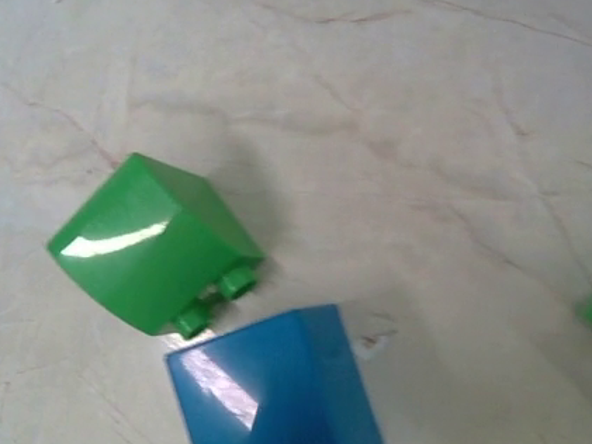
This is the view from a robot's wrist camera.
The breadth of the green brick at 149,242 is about 42 mm.
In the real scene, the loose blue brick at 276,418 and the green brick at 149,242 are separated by 48 mm, point to point.
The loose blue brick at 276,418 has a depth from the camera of 110 mm.
